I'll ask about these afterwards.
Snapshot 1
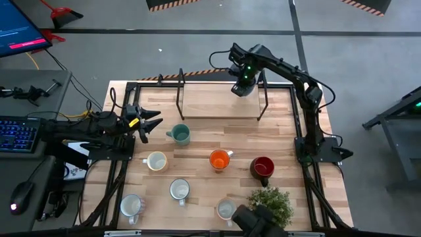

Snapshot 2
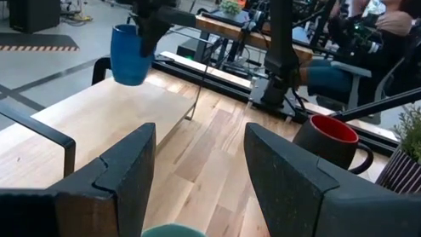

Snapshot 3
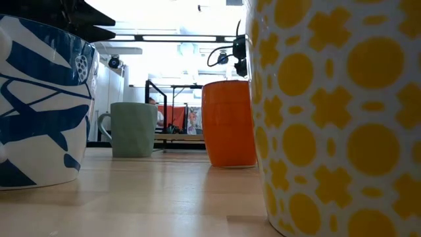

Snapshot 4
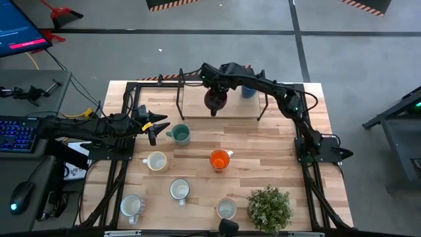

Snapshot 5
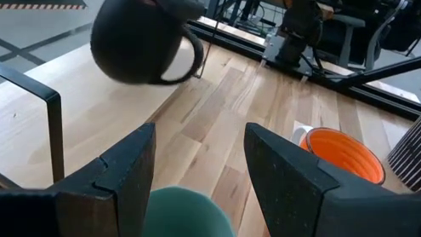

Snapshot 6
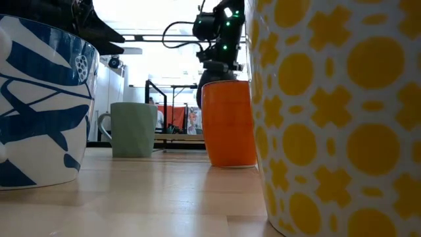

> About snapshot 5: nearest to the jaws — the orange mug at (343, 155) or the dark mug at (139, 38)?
dark mug
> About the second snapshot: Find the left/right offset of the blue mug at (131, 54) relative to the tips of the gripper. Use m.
left: 0.098
